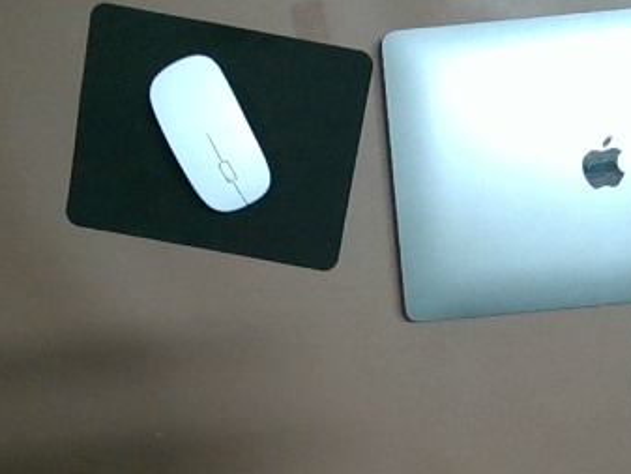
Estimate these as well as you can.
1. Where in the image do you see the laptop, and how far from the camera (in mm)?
<600, 158>, 524 millimetres
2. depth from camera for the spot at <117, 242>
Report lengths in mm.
560 millimetres
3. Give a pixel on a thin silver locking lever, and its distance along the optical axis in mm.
no thin silver locking lever in view
